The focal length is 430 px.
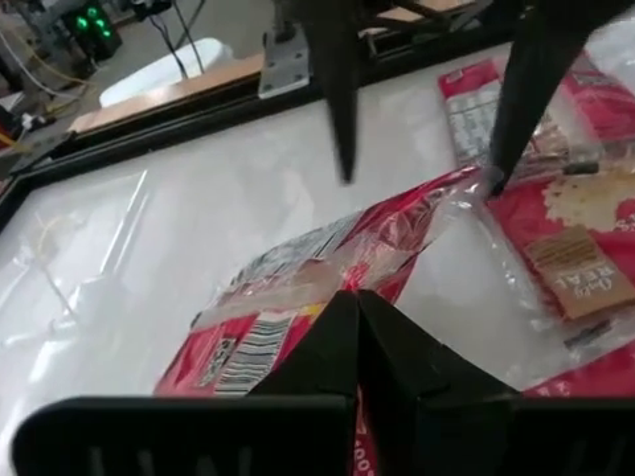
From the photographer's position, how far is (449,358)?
0.225 feet

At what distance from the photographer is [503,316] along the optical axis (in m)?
0.20

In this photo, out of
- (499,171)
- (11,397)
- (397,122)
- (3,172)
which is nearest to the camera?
(499,171)

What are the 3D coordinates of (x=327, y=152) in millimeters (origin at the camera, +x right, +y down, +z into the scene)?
(8, -68, 342)

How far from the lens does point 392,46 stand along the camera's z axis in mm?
407

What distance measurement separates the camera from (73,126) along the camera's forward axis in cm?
54.3

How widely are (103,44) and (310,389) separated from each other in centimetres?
528.2

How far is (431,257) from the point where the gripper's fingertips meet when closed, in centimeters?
13.8

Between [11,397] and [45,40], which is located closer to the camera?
[11,397]

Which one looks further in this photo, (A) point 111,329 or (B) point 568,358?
(A) point 111,329

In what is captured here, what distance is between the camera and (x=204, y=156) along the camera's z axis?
1.312 ft

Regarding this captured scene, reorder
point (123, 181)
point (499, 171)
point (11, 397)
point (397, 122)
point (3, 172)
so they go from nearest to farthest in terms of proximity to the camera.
point (499, 171) → point (11, 397) → point (397, 122) → point (123, 181) → point (3, 172)

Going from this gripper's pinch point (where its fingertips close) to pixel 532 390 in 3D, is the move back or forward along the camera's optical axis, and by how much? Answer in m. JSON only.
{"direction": "forward", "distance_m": 0.053}

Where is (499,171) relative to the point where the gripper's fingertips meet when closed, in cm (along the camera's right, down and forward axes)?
(5.6, -4.4, 4.5)

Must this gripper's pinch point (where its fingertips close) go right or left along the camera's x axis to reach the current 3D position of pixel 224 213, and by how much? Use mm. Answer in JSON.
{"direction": "left", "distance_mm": 81}

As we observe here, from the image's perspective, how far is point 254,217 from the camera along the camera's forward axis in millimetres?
312

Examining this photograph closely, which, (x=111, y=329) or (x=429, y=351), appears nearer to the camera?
(x=429, y=351)

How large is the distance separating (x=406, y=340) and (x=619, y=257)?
0.16m

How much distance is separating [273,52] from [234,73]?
0.05 meters

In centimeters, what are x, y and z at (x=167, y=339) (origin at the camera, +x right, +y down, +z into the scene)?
(-9.0, 6.1, 25.5)

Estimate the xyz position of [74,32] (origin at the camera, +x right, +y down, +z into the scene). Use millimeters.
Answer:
(-2421, -2050, 4246)

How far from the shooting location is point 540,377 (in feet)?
0.57

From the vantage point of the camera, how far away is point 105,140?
0.49 metres

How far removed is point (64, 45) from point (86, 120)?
458.4cm

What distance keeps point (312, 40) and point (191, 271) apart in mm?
193

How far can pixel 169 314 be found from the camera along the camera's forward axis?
0.27m

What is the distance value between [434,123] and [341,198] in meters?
0.10
